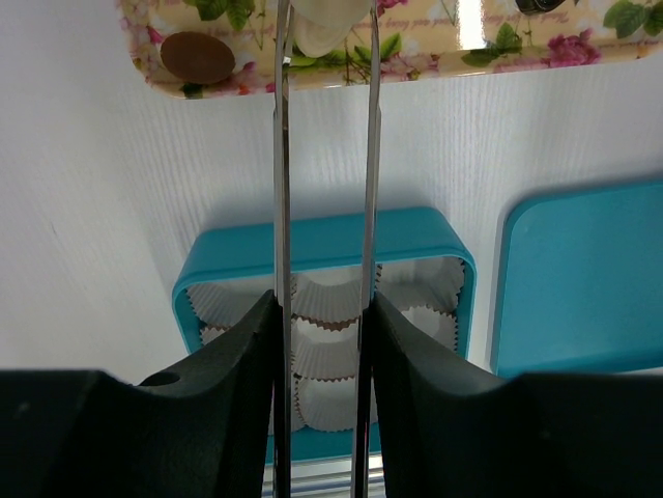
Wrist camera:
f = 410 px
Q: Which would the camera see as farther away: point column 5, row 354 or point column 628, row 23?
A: point column 5, row 354
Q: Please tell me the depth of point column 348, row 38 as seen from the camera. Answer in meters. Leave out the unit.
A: 0.222
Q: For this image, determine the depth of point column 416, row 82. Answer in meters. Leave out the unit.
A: 0.238
